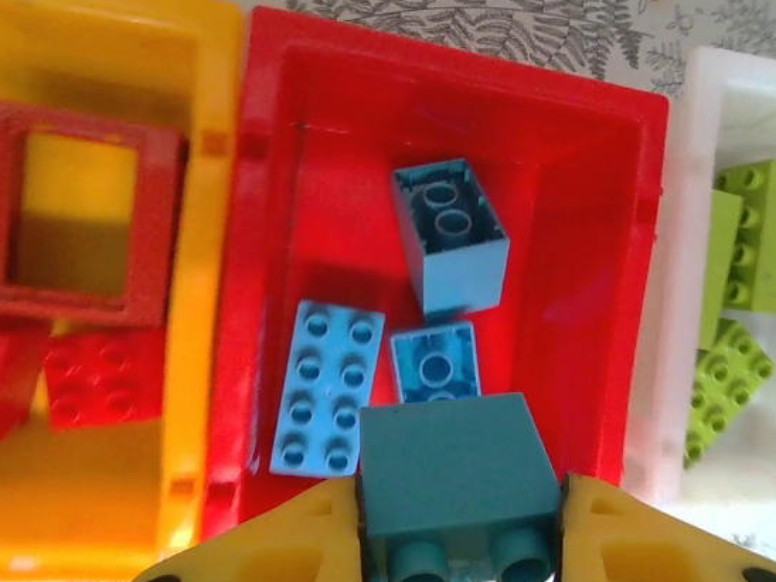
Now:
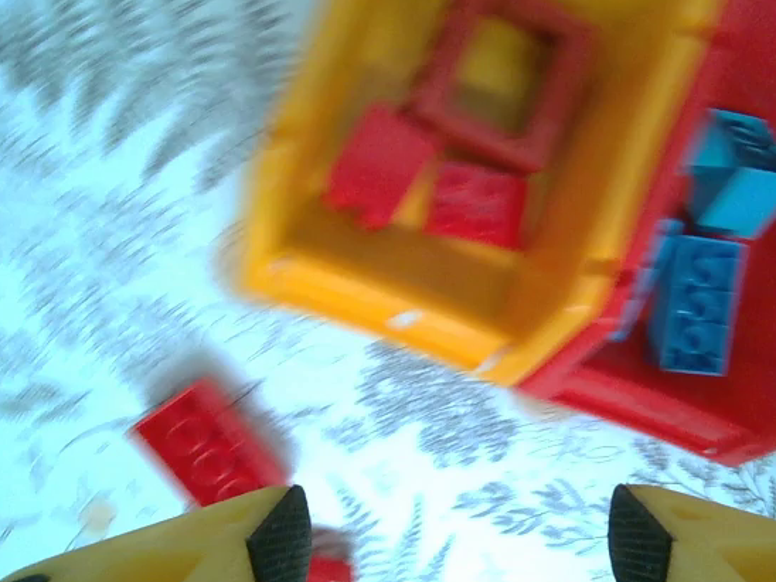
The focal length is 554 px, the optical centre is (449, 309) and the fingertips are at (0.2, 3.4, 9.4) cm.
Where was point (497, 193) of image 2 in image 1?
[127, 358]
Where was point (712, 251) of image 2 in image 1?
[442, 339]
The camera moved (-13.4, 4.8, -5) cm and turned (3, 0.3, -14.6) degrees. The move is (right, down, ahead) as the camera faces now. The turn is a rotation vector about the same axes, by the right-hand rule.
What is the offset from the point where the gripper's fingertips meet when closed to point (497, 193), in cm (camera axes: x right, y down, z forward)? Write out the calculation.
Match in image 1: (127, 358)
Lens distortion: small
Without the rotation = (127, 358) rotated by (-3, -0.3, 14.6) degrees = (117, 303)
Disparity in x = 117 - 497 = -380 px
Pixels from centre = 117 - 449 = -332 px
Depth = (focal length · move right - pixels from centre · move ahead) / disparity = (554 · (-13.4) - (-332) · (-5)) / (-380) = (-7423.6 - 1660) / (-380) = -9083.6 / (-380) = 23.9 cm
Right of the camera = (x - centre x) · depth / focal length = (497 - 449) · 23.9 / 554 = 2.1 cm
Down from the camera = (y - centre y) · depth / focal length = (193 - 309) · 23.9 / 554 = -5.0 cm
From the fingertips = (right, down, depth) - fingertips = (2.1, -5.0, 23.9) - (0.2, 3.4, 9.4) = (1.9, -8.4, 14.5) cm
Is that point where the fingertips would close? no
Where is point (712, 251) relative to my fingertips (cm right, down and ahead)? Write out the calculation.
Match in image 1: (442, 339)
Lens distortion: small
Without the rotation = (442, 339) rotated by (-3, -0.3, 14.6) degrees = (428, 365)
Disparity in x = 428 - 712 = -284 px
Pixels from centre = 428 - 449 = -21 px
Depth = (focal length · move right - pixels from centre · move ahead) / disparity = (554 · (-13.4) - (-21) · (-5)) / (-284) = (-7423.6 - 105) / (-284) = -7528.6 / (-284) = 26.5 cm
Right of the camera = (x - centre x) · depth / focal length = (712 - 449) · 26.5 / 554 = 12.6 cm
Down from the camera = (y - centre y) · depth / focal length = (251 - 309) · 26.5 / 554 = -2.8 cm
From the fingertips = (right, down, depth) - fingertips = (12.6, -2.8, 26.5) - (0.2, 3.4, 9.4) = (12.4, -6.2, 17.1) cm
Is that point where the fingertips would close? no
